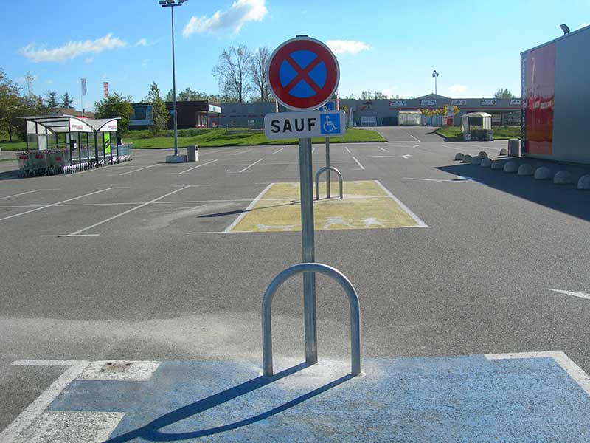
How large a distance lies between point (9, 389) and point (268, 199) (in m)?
12.5

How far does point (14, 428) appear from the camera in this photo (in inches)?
158

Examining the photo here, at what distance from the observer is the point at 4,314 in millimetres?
6812

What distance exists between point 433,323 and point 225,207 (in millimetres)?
10212

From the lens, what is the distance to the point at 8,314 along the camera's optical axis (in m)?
6.80

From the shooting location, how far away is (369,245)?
1005 cm

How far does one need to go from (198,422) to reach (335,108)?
1260 cm

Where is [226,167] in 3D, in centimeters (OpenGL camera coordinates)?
(-328, 255, -3047)

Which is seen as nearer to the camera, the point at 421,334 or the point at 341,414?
the point at 341,414

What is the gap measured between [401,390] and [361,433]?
2.23 ft

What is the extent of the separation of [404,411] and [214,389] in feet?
4.41

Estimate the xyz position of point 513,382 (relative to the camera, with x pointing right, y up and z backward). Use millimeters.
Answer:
(1533, -1125, -4484)

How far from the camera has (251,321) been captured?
633 centimetres

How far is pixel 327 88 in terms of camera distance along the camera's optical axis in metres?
4.71

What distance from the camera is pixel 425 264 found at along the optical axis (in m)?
8.50

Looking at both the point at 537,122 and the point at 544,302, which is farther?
the point at 537,122

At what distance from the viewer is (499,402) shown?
4.16 metres

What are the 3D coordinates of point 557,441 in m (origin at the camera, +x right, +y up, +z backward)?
(1.50, -1.25, -3.65)

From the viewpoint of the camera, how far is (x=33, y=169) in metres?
29.2

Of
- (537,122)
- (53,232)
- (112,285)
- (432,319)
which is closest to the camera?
(432,319)

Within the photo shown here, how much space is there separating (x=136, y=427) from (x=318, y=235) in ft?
23.8

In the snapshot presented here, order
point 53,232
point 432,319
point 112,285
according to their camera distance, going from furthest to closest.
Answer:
point 53,232 > point 112,285 > point 432,319

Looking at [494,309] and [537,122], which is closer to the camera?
[494,309]
